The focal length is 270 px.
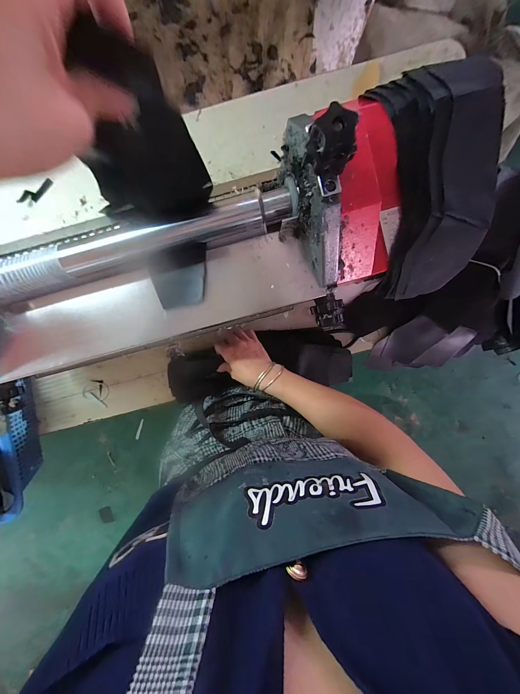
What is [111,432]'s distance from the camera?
146.0 cm

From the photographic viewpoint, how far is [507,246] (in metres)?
0.457

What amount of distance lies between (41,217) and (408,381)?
1.627 m

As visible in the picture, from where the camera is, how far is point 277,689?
0.438ft

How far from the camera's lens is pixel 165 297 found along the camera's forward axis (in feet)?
1.188

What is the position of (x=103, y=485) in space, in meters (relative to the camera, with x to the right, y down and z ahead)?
(-0.894, 0.793, 1.525)

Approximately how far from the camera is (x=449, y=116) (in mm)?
308

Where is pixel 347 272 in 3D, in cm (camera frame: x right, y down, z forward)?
(11.5, -9.8, 35.2)

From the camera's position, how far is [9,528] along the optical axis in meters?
1.585

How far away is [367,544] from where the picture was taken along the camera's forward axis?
0.185 m

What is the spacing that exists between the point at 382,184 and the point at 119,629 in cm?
48.7

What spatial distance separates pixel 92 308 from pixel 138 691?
14.51 inches

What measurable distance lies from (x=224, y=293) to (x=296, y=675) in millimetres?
343

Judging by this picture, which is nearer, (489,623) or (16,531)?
(489,623)

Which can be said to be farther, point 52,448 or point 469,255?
point 52,448

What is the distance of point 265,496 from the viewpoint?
0.215 metres

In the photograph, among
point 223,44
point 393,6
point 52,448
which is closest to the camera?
point 223,44

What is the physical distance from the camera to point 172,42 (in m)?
0.606

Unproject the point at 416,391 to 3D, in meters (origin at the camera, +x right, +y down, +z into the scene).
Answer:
(0.869, 0.246, 1.479)

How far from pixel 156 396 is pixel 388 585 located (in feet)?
1.720

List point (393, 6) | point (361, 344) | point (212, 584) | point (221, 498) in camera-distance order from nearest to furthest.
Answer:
point (212, 584) → point (221, 498) → point (361, 344) → point (393, 6)

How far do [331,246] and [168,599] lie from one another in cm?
33.5
